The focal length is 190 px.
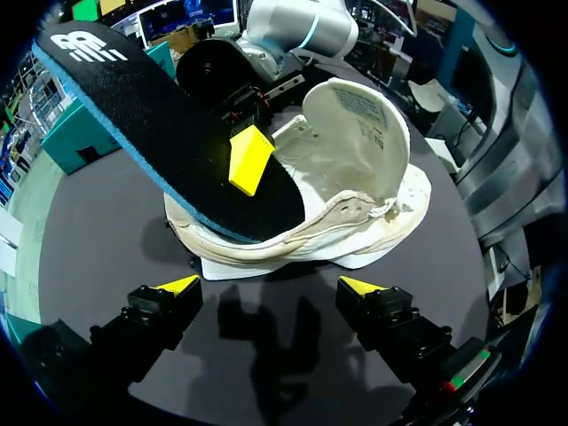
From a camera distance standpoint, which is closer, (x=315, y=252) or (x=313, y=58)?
(x=315, y=252)

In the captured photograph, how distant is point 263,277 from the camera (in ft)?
0.603

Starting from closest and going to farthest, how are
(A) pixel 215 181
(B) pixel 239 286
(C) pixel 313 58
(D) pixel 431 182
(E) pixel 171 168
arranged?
(E) pixel 171 168 < (A) pixel 215 181 < (B) pixel 239 286 < (D) pixel 431 182 < (C) pixel 313 58

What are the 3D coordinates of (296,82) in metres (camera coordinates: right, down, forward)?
(0.017, -0.114, 0.135)

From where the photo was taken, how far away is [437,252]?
7.49 inches

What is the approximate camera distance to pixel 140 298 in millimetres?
61

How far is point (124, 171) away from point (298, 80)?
0.315 meters

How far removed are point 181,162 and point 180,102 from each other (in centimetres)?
4.0

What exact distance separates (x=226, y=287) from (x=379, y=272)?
0.168 metres

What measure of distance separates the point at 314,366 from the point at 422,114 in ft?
7.693

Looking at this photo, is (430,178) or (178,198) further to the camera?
(430,178)

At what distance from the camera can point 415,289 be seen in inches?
6.72

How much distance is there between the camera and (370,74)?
6.361ft

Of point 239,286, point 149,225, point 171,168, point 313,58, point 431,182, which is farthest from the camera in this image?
point 313,58

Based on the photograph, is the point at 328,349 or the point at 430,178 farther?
the point at 430,178

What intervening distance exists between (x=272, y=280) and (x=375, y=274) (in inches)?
4.58

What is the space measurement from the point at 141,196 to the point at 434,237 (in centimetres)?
43.3

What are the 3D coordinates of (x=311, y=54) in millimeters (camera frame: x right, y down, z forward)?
(129, -595, 513)

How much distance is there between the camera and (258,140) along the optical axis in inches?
4.48

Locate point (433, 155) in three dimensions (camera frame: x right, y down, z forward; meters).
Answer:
(0.326, -0.118, 0.278)

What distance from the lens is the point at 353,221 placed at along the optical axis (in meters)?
0.111

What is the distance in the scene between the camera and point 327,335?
156 millimetres

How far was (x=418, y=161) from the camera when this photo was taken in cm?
26.5
